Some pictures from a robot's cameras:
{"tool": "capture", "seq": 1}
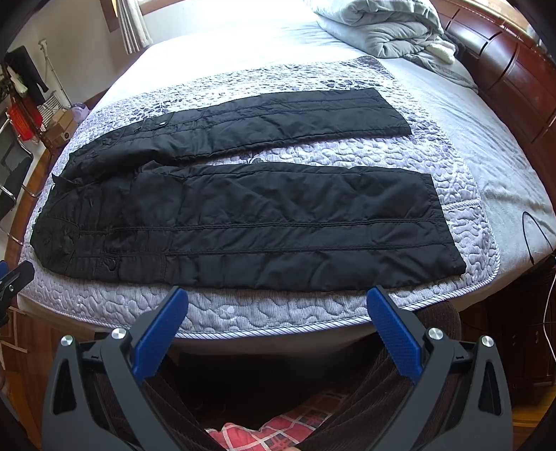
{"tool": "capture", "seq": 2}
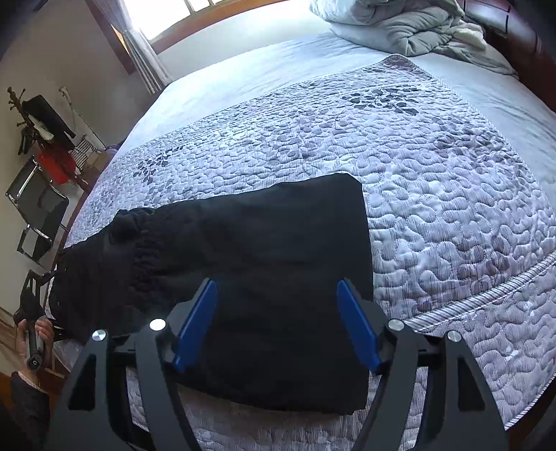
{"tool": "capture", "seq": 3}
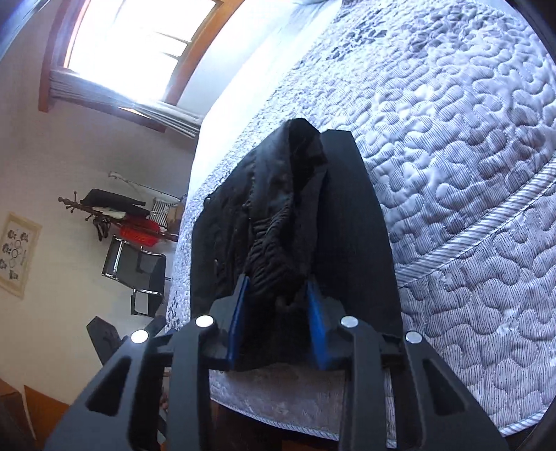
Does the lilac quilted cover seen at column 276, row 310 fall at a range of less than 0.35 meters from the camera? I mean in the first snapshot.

Yep.

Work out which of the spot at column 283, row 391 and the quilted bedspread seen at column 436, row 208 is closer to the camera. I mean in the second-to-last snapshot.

spot at column 283, row 391

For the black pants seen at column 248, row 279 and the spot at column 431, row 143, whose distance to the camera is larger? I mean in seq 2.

spot at column 431, row 143

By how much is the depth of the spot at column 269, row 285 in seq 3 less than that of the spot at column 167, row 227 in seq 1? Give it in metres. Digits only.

0.174

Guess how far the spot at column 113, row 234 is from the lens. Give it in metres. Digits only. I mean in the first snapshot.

0.285

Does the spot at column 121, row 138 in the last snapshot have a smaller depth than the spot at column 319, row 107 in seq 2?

Nope.

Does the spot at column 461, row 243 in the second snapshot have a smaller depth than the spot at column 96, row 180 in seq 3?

Yep.

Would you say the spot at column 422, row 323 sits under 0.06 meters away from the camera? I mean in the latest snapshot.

Nope.

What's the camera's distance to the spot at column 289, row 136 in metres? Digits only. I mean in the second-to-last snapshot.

0.381

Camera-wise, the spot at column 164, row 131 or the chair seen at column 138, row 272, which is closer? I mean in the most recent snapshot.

chair seen at column 138, row 272

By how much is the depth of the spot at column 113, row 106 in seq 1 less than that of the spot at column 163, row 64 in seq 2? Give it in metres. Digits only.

0.804

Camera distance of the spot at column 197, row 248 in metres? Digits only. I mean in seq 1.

0.289

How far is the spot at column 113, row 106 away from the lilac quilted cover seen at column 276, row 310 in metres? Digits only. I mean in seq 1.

0.958

